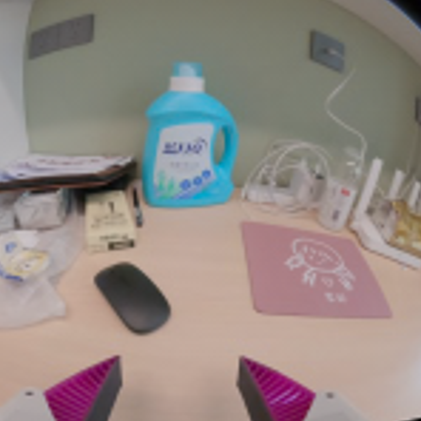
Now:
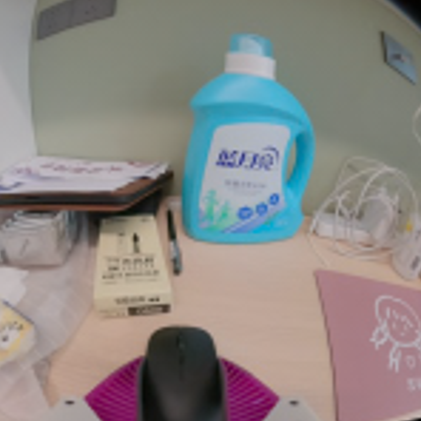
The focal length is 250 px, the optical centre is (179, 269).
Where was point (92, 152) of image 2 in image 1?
[74, 149]
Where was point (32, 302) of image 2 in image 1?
[43, 246]
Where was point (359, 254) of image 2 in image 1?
[284, 212]
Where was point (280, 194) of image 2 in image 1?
[210, 170]
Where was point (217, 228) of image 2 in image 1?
[167, 196]
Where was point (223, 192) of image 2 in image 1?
[169, 170]
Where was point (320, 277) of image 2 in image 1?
[244, 226]
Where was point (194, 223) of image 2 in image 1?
[151, 194]
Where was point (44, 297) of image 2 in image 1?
[52, 242]
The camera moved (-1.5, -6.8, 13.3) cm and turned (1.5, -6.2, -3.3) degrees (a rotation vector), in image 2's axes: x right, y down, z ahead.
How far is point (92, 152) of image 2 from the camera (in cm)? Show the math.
In image 1: (74, 149)
Lens distortion: too large to triangulate
Depth by eye: about 41.2 cm
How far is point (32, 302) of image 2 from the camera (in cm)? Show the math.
In image 1: (43, 246)
Lens distortion: too large to triangulate
Depth by eye: about 21.1 cm
